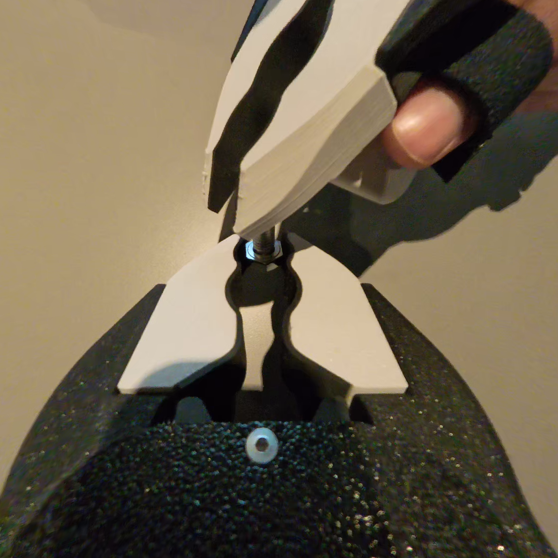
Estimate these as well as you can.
1. Estimate the distance that separates the surface at <130, 182> and the surface at <343, 326>.
[A] 0.23 metres
[B] 0.56 metres
[C] 0.36 metres
[D] 0.15 metres
D
2. What's the camera depth reading for the surface at <343, 326>?
[A] 0.03 metres
[B] 0.04 metres
[C] 0.06 metres
[D] 0.08 metres
D
3. Q: distance between the surface at <320, 10> and the surface at <222, 417>?
[A] 0.17 metres
[B] 0.10 metres
A
4. How far does the surface at <360, 59> lie from the point of view of this shot?
[A] 0.06 metres
[B] 0.09 metres
A
5. Say how far the surface at <360, 59> is from the surface at <445, 531>.
[A] 0.03 metres
[B] 0.01 metres
[C] 0.09 metres
[D] 0.05 metres
C
